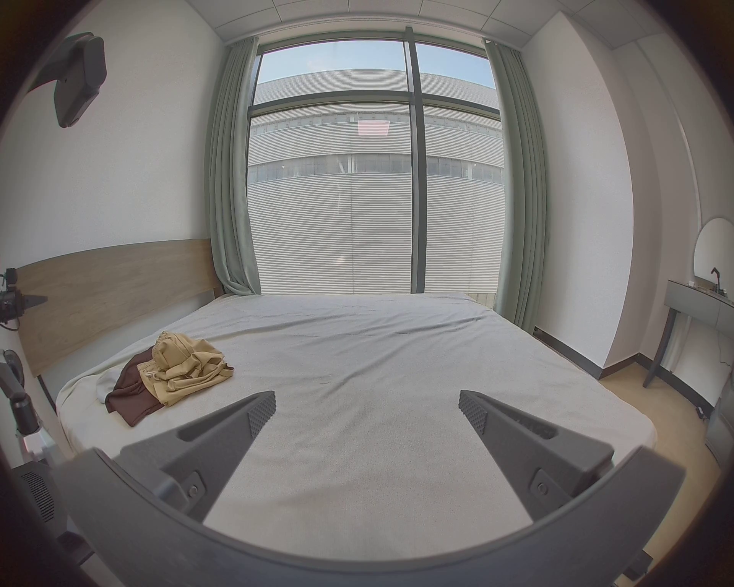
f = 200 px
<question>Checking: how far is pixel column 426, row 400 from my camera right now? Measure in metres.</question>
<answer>0.452 m</answer>
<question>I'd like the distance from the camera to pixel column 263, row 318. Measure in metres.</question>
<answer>1.001 m</answer>
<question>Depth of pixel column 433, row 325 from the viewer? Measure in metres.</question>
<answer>0.896 m</answer>
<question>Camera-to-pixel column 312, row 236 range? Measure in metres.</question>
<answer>1.517 m</answer>
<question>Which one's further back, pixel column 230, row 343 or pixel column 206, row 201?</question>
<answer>pixel column 206, row 201</answer>
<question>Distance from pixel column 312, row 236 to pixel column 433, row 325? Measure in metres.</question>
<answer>1.142 m</answer>
